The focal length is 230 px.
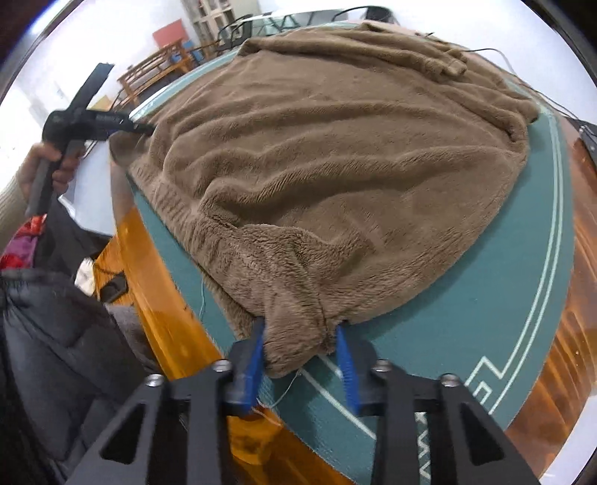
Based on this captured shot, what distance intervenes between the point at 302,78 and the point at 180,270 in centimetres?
26.0

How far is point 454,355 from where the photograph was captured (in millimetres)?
104

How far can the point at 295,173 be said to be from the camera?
142mm

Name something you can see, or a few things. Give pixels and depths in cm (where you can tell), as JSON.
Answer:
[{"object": "mat", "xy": [466, 317], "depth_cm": 11.0}, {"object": "orange wooden table", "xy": [157, 317]}]

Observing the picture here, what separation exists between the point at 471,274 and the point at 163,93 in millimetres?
608

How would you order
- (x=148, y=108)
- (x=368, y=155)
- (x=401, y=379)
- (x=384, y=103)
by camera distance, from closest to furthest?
1. (x=401, y=379)
2. (x=368, y=155)
3. (x=384, y=103)
4. (x=148, y=108)

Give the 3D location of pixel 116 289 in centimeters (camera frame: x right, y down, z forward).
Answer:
(-54.1, 7.8, 50.9)

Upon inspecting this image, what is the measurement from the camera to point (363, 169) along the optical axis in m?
0.140

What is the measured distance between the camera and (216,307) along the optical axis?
0.139 m

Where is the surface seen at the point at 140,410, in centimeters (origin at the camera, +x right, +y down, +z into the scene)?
(-5.5, 5.1, 5.1)

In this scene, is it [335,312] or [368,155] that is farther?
[368,155]

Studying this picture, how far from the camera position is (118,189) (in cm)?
22.8

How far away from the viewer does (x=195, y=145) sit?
0.187 metres

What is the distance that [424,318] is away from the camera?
11.6cm

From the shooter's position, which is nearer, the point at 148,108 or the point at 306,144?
the point at 306,144

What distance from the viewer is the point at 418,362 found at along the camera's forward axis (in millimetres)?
107

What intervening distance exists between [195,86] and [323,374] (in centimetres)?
44.4

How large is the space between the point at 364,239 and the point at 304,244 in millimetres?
35
